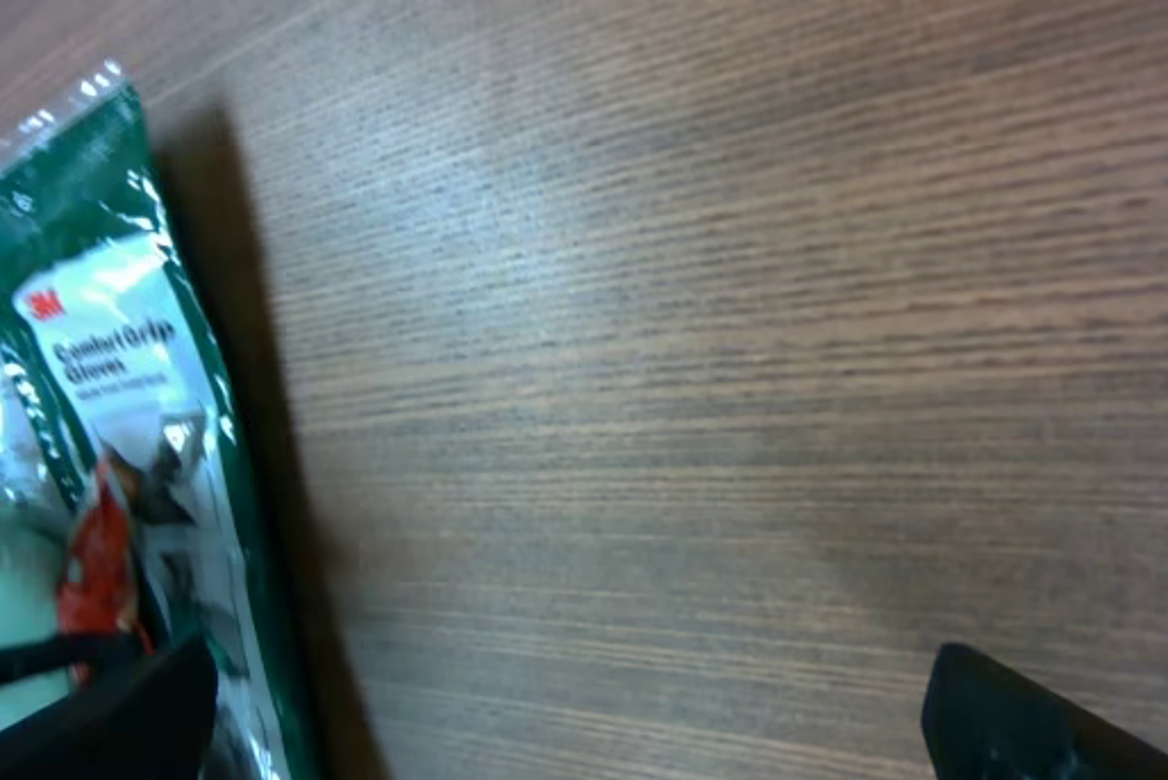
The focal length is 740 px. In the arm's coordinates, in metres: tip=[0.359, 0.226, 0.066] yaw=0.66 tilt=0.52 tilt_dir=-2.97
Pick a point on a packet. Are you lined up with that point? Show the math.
Packet: pixel (39, 249)
Where the gripper would land: (726, 508)
Error right in the picture: about -0.205 m
Error up in the picture: about 0.055 m
Picture right, in the arm's axes = (cos(yaw), sin(yaw)) = (cos(0.66), sin(0.66)) = (0.790, 0.613)
Picture up, in the arm's axes = (-sin(yaw), cos(yaw)) = (-0.613, 0.790)
Move = error right * picture right + error up * picture up = -0.205 * (0.790, 0.613) + 0.055 * (-0.613, 0.790) = (-0.196, -0.082) m
Target = tip + move = (0.359, 0.226) + (-0.196, -0.082) = (0.163, 0.144) m
Distance to move = sqrt((-0.196)^2 + (-0.082)^2) = 0.212 m
Lined up (within 0.02 m)? 0.212 >= 0.02, so no
